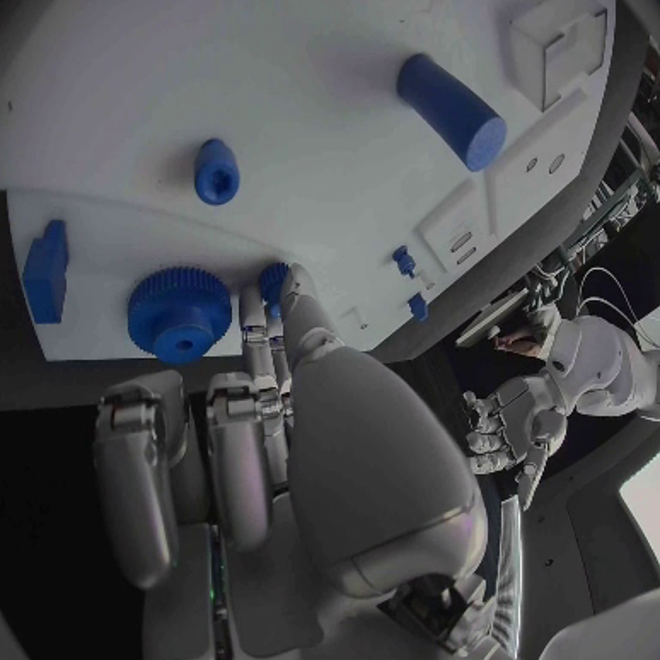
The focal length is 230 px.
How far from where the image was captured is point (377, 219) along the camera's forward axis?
0.131m

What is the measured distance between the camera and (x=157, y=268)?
0.092 metres

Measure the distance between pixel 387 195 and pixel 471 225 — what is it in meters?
0.108

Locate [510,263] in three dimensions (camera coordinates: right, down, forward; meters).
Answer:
(0.344, -0.109, 0.350)

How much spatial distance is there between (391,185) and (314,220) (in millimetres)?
43

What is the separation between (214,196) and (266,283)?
71 mm

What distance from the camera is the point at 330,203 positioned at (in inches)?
4.05

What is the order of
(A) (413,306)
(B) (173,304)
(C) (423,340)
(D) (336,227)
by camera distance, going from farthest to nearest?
(C) (423,340), (A) (413,306), (D) (336,227), (B) (173,304)

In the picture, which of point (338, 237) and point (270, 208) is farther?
point (338, 237)

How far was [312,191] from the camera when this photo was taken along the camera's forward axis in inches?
3.64

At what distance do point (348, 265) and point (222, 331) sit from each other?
0.303 ft

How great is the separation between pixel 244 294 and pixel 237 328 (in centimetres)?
3.8

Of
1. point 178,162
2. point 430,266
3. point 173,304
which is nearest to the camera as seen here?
point 178,162

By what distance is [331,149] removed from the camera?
0.079 m

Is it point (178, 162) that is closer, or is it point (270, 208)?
point (178, 162)

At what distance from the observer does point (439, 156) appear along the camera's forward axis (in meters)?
0.105

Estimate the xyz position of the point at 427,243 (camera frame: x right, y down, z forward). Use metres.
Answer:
(0.082, -0.061, 0.180)

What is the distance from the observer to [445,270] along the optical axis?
0.244 m

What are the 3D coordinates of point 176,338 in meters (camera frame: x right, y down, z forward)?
(-0.082, 0.002, 0.106)

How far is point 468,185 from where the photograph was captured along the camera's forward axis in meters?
0.133

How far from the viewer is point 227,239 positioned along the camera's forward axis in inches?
4.03

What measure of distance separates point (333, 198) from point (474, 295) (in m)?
0.436

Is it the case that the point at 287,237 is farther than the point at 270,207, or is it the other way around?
the point at 287,237
